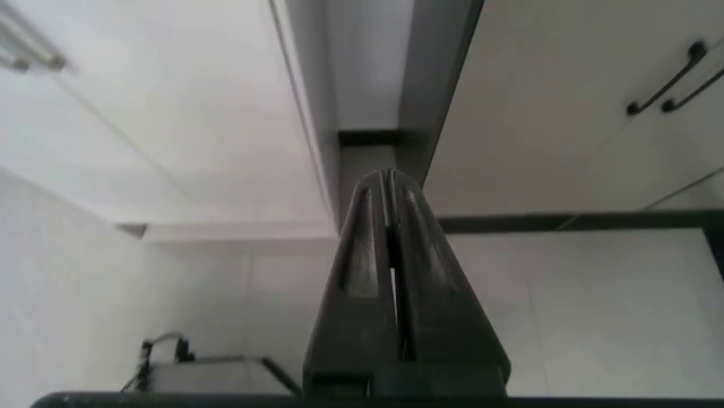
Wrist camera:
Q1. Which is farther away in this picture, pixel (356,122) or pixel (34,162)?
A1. pixel (356,122)

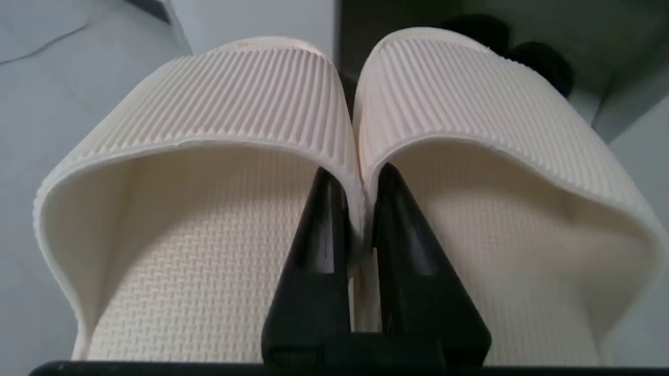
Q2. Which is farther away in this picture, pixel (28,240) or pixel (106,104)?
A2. pixel (106,104)

